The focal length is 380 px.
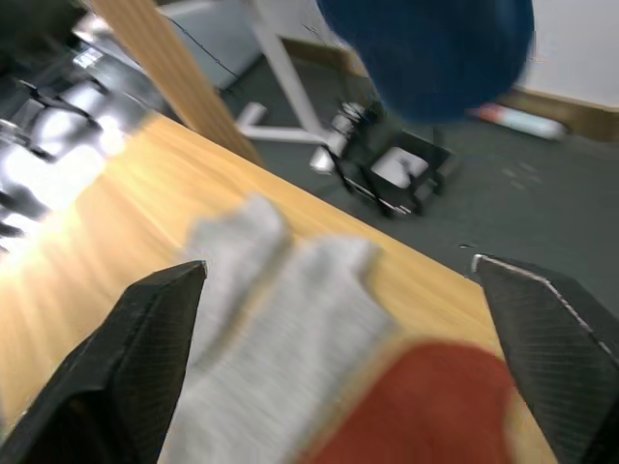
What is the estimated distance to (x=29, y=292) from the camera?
15.40 inches

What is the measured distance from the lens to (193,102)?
413 mm

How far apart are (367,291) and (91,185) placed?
0.396 metres

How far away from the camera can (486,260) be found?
0.097m

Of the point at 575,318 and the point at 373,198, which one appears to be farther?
the point at 373,198

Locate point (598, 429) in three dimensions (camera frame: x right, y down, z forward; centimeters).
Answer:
(4.7, 3.2, 6.1)

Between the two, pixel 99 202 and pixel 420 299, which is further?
pixel 99 202

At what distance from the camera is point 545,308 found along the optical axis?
7.3 centimetres

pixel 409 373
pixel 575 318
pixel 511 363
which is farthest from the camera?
pixel 409 373

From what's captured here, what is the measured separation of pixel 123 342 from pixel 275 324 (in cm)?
18.7

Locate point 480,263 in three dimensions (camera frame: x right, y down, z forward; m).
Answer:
(0.046, 0.009, 0.100)

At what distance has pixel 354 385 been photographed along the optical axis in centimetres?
21.0

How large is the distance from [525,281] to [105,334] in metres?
0.083

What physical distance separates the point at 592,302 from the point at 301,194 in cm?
25.1

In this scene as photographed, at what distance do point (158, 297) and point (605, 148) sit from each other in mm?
1116

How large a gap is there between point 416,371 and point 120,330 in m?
0.168

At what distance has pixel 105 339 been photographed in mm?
64

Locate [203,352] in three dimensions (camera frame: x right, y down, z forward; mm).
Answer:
(-71, 82, 252)

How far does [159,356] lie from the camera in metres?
0.072

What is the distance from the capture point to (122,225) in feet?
1.285

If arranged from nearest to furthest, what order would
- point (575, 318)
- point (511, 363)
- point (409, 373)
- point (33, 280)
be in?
point (575, 318) → point (511, 363) → point (409, 373) → point (33, 280)

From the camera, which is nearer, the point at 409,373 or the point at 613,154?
the point at 409,373

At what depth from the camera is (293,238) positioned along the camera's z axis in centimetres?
28.6
